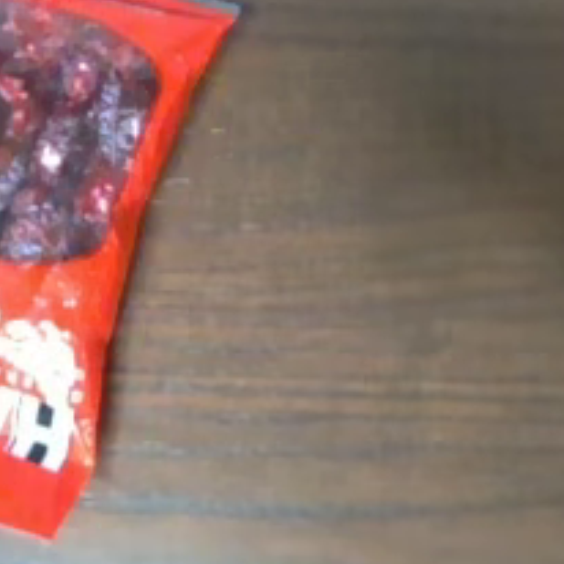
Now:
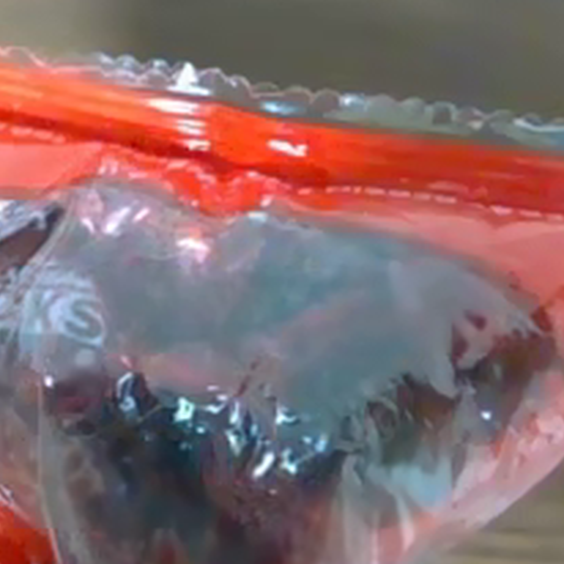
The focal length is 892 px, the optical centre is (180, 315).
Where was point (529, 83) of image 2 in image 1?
[369, 27]
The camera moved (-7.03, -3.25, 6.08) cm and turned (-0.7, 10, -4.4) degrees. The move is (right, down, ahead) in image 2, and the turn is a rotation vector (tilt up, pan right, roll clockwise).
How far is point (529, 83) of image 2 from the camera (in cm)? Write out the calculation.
In image 1: (369, 27)
Lens distortion: small
Without the rotation = (369, 27) rotated by (0.7, -10, 4.4) degrees = (233, 31)
Disparity in x = 233 - 529 = -296 px
Pixels from centre = 233 - 180 = 53 px
Depth = (focal length · move right - pixels from centre · move ahead) / disparity = (892 · (-7.03) - 53 · 6.08) / (-296) = (-6270.76 - 322.24) / (-296) = -6593 / (-296) = 22.3 cm
